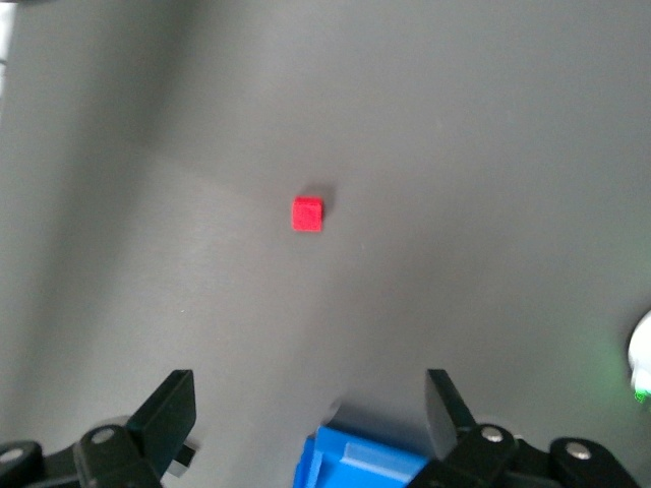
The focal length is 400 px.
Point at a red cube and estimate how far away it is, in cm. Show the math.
Location: (308, 207)
Endpoints: (307, 196), (307, 231)
Span in the image = 231 - 196 = 35 px
Physical span ≈ 4.5 cm
Depth = focal length × physical span / span in the image = 400 × 4.5 / 35 = 51.4 cm
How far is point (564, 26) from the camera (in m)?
0.452
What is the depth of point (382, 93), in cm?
48.2
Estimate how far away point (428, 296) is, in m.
0.581
